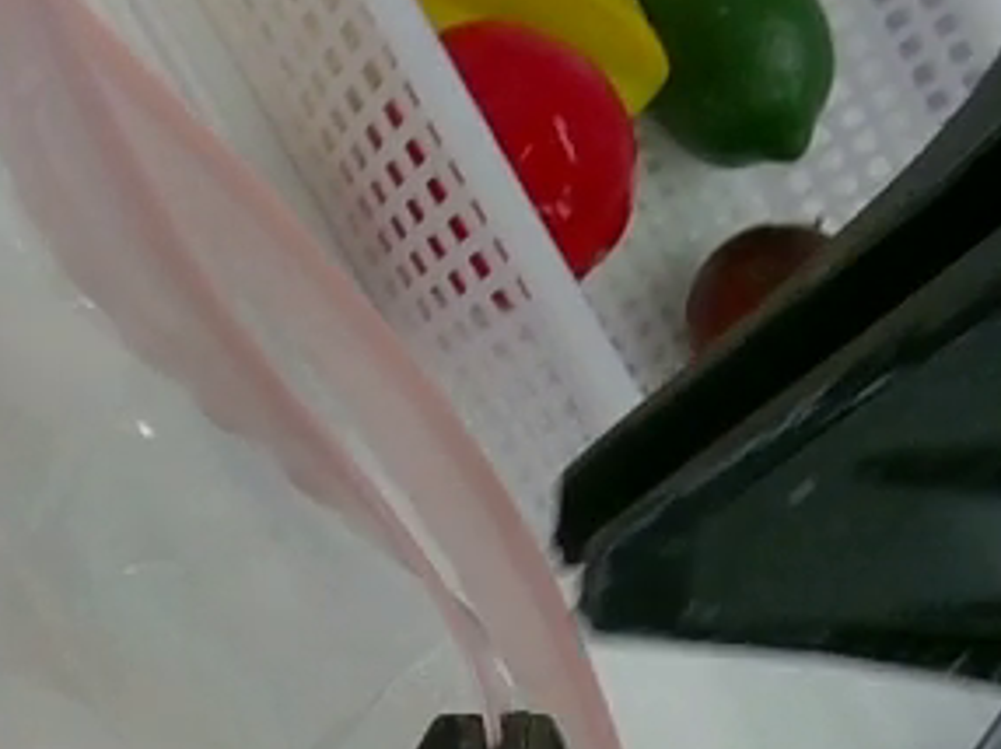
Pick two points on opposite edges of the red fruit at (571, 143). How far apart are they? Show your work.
Actual size ≈ 6.5 cm
Opposite edges: (503, 21), (622, 235)
Apparent size = √((622 − 503)² + (235 − 21)²) = 245 px
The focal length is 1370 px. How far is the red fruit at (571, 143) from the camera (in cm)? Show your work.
Depth = focal length × actual size / apparent size = 1370 × 6.5 / 245 = 36.3 cm
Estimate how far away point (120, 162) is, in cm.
36.7
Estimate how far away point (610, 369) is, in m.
0.313
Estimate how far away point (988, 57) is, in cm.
46.5
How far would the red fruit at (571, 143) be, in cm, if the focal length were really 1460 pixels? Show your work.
Depth = focal length × actual size / apparent size = 1460 × 6.5 / 245 = 38.7 cm
